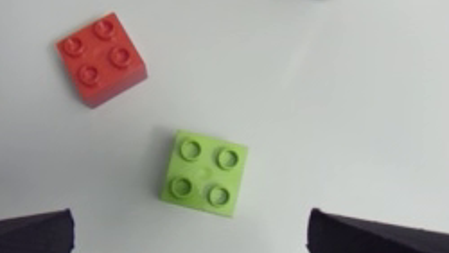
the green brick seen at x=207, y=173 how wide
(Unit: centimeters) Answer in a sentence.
It's about 3.1 centimetres across.

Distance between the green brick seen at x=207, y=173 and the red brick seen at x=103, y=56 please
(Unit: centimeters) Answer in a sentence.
I get 6.9 centimetres.

